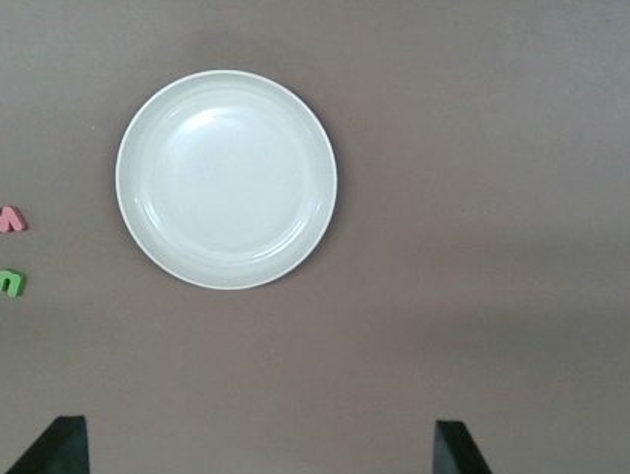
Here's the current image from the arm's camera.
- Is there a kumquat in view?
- no
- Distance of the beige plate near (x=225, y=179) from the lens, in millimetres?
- 547 millimetres
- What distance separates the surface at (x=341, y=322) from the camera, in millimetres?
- 583 millimetres
